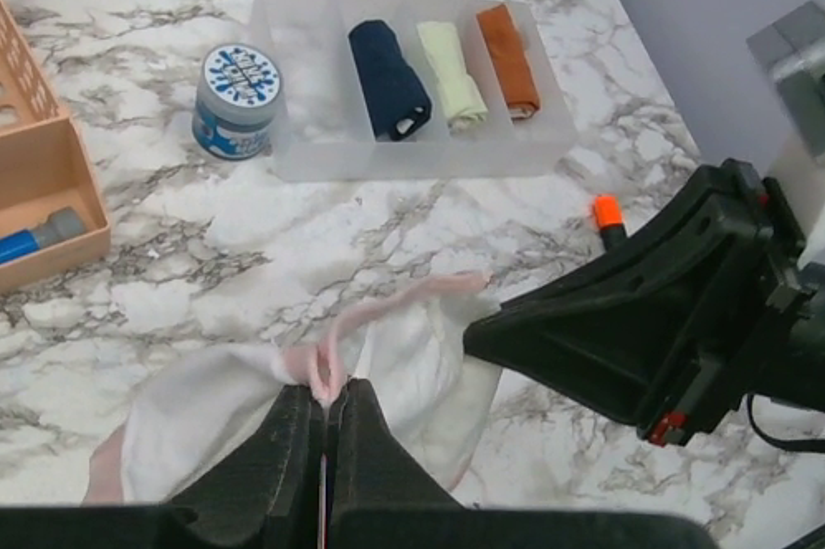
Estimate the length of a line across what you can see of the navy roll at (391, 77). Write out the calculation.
Physical size ~ 5.1 cm
Edges: (361, 87), (415, 71)
Size in pixels = sqrt((415 - 361)**2 + (87 - 71)**2) = 56 px
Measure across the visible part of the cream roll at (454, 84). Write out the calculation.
Physical size ~ 10.9 cm
Edges: (431, 21), (470, 125)
Size in pixels = sqrt((470 - 431)**2 + (125 - 21)**2) = 111 px
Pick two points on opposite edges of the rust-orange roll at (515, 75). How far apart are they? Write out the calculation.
Physical size ~ 11.5 cm
Edges: (492, 8), (530, 116)
Size in pixels = sqrt((530 - 492)**2 + (116 - 8)**2) = 114 px
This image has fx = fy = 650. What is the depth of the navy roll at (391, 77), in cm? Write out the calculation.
Depth = focal length * physical size / size in pixels = 650 * 5.1 / 56 = 59.2 cm
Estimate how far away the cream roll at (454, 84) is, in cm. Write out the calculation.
Depth = focal length * physical size / size in pixels = 650 * 10.9 / 111 = 63.8 cm
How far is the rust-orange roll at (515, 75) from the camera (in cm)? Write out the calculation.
Depth = focal length * physical size / size in pixels = 650 * 11.5 / 114 = 65.6 cm
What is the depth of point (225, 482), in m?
0.085
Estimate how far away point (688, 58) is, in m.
0.791
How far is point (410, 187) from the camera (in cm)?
60.4
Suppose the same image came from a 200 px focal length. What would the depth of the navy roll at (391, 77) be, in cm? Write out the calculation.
Depth = focal length * physical size / size in pixels = 200 * 5.1 / 56 = 18.2 cm
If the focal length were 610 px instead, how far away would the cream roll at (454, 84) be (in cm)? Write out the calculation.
Depth = focal length * physical size / size in pixels = 610 * 10.9 / 111 = 59.9 cm
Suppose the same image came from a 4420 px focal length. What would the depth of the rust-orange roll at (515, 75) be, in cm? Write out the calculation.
Depth = focal length * physical size / size in pixels = 4420 * 11.5 / 114 = 445.9 cm
